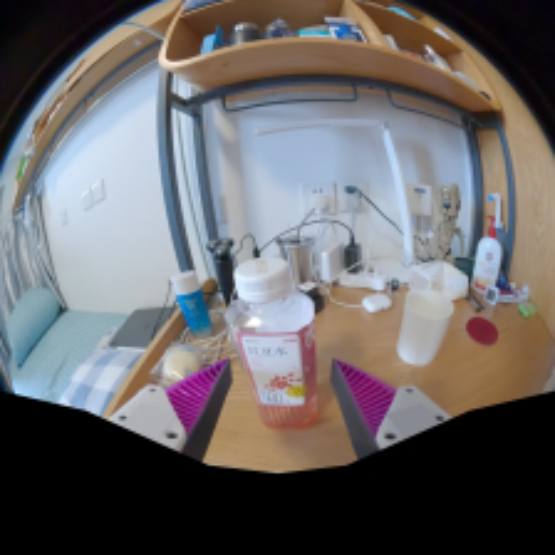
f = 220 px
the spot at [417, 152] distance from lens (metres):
0.434
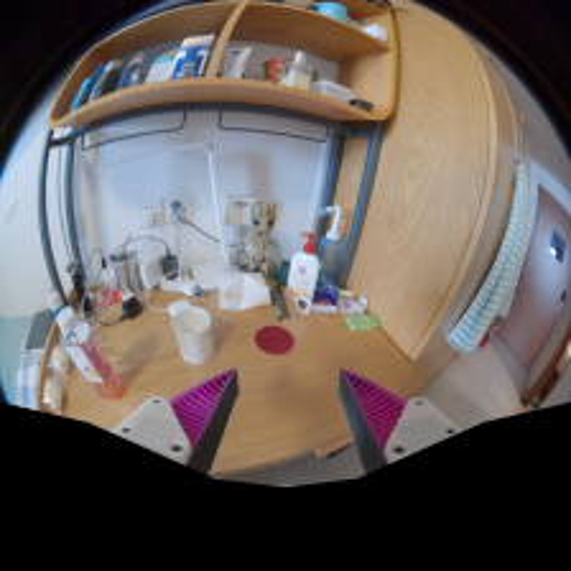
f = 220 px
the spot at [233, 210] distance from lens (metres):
0.590
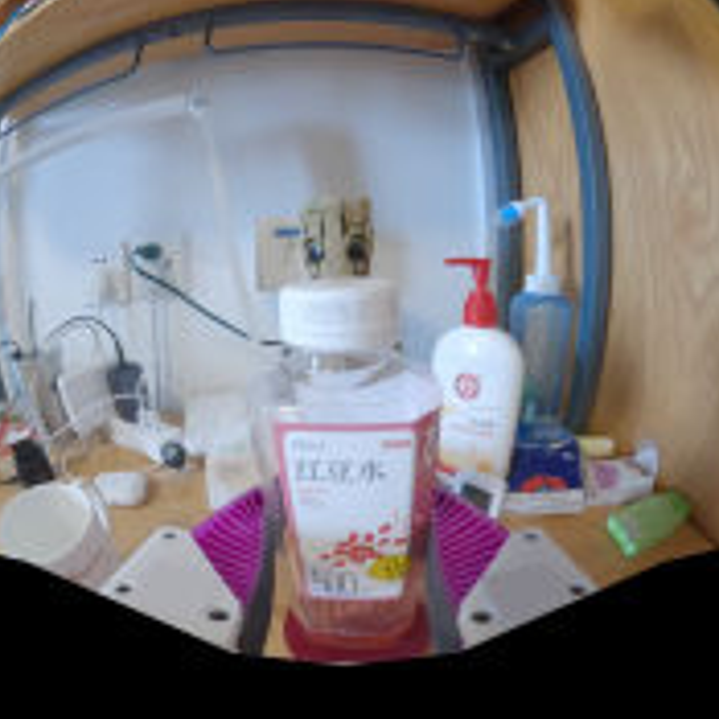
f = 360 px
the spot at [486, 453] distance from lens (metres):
0.266
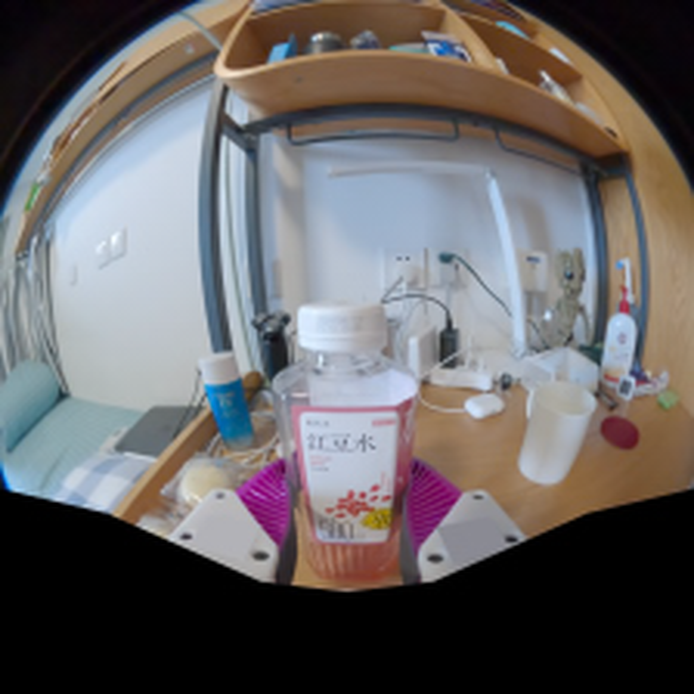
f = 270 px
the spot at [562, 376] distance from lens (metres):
0.314
